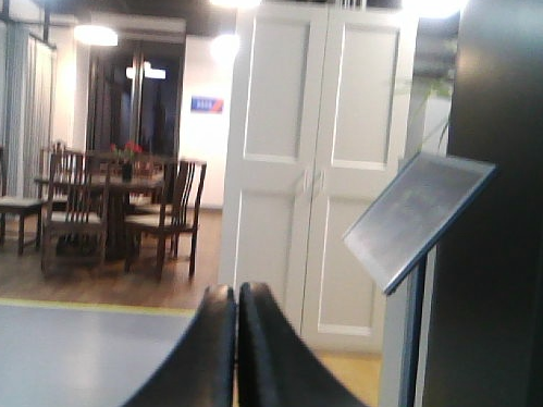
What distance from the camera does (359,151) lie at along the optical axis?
2732mm

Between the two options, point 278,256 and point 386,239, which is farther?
point 278,256

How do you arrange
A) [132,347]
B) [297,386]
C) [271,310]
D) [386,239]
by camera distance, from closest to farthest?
[297,386]
[271,310]
[386,239]
[132,347]

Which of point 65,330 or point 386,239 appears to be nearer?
point 386,239

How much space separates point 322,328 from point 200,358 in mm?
2767

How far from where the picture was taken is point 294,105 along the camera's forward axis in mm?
2687

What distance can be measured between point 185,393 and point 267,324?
0.082ft

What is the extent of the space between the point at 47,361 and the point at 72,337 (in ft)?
0.973

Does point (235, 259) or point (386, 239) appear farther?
point (235, 259)

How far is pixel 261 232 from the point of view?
273.0 centimetres

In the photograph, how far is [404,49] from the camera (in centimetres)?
272.4

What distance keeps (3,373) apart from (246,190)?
139.6 centimetres

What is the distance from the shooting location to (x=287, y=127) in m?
2.690

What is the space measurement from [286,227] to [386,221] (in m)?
1.930

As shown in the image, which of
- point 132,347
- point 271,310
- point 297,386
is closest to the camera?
point 297,386

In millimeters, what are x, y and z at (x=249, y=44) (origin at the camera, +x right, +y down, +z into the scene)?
(-111, -797, 2653)

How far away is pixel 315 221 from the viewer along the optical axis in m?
2.737

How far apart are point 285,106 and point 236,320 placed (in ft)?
8.645

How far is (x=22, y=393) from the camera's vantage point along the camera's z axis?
218.3cm

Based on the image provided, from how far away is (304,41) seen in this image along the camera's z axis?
2.674 m

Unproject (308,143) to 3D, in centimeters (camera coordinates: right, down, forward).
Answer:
(18.4, -30.4, 270.4)

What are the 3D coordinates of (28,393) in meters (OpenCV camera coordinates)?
(-1.007, 0.789, 2.184)

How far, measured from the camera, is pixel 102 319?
119.60 inches
